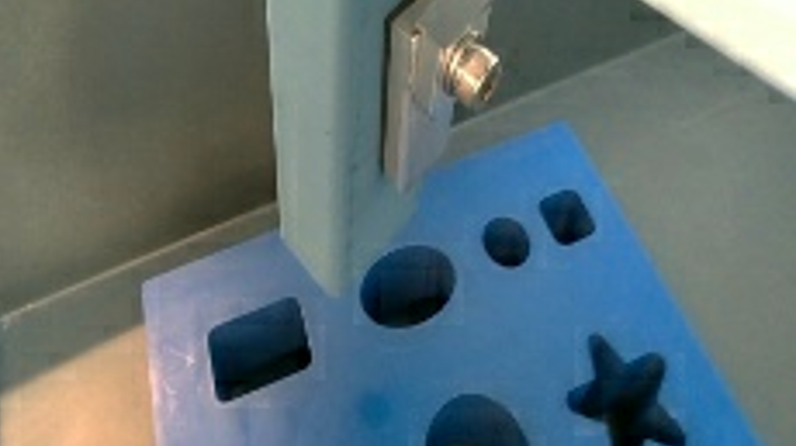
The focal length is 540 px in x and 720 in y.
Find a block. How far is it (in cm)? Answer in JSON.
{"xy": [507, 437], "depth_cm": 23.0}
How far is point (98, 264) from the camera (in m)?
0.32
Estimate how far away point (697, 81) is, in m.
0.37
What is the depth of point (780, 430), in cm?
26.0
